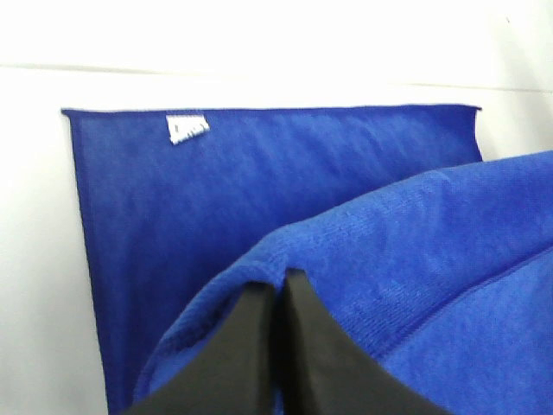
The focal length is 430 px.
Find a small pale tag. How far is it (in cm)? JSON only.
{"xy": [185, 127], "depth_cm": 28.3}
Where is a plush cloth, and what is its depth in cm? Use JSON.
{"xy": [171, 212], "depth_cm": 25.9}
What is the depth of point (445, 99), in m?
0.407
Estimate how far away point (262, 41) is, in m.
0.348
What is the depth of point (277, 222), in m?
0.284
